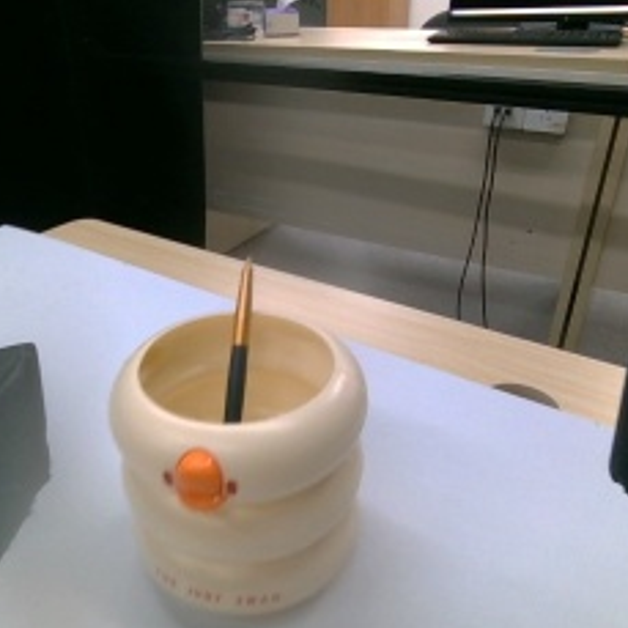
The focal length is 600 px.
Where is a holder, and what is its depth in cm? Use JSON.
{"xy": [239, 456], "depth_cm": 20.1}
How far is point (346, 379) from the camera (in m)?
0.227
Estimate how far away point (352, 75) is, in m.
1.098
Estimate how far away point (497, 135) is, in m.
1.367
